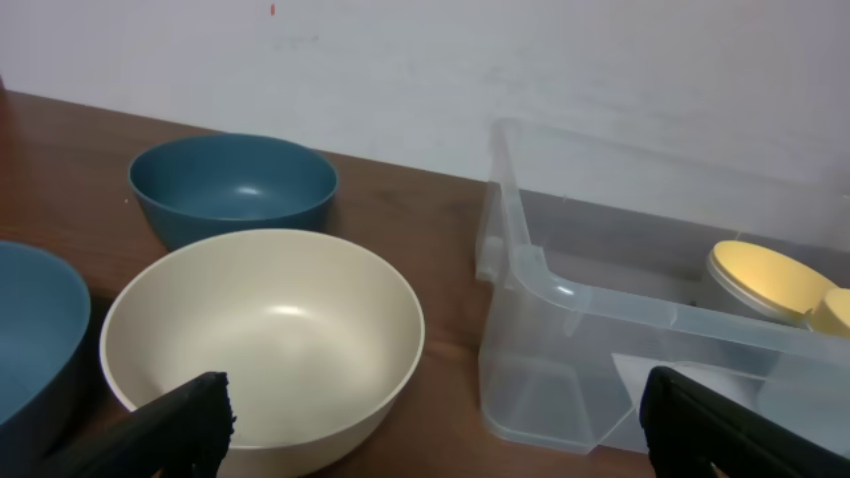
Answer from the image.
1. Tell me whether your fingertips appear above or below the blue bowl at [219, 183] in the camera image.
below
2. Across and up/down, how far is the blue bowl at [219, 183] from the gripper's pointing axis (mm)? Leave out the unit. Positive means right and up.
(-209, -67)
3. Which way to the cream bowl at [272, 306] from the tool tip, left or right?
left
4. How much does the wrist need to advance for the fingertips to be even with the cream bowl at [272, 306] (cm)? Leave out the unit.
19.2
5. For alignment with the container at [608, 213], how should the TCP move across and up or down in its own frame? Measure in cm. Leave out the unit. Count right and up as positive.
(+19.1, -10.2)
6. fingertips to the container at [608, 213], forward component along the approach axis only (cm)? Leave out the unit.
35.0
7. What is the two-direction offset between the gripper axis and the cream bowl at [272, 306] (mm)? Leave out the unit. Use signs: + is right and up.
(-114, -111)
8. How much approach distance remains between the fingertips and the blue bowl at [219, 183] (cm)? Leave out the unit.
34.1
